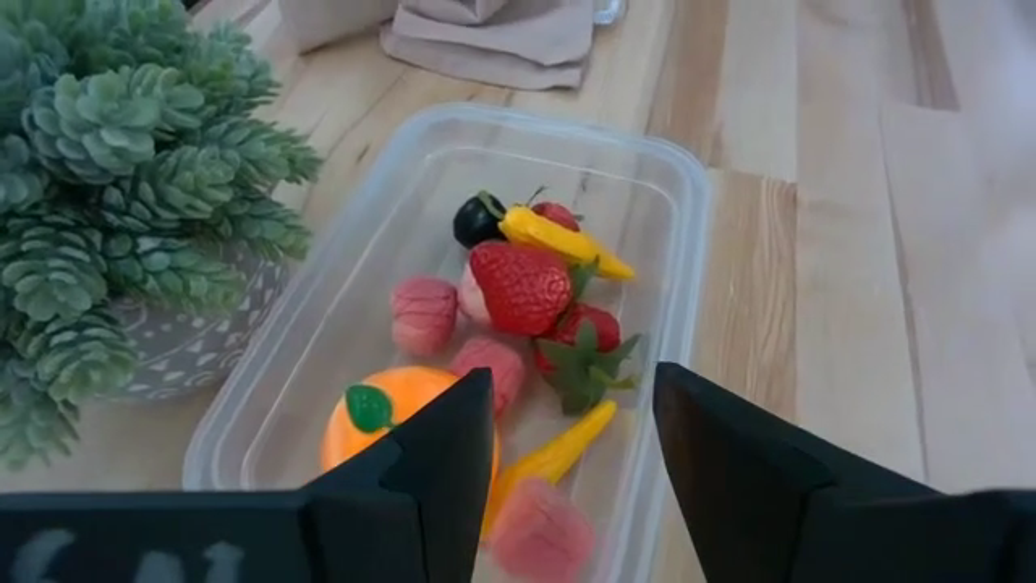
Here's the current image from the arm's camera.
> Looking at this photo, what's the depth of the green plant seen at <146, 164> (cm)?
The green plant seen at <146, 164> sits about 12.5 centimeters away.
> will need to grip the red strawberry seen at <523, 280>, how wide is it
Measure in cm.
About 3.1 centimeters, judging by the image.
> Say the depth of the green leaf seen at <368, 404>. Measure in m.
Close to 0.148 meters.
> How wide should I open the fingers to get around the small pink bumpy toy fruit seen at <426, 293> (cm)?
2.3 centimeters or so.
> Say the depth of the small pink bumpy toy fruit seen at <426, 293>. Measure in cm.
Somewhere near 19.6 centimeters.
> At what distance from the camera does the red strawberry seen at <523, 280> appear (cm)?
Roughly 17.6 centimeters.
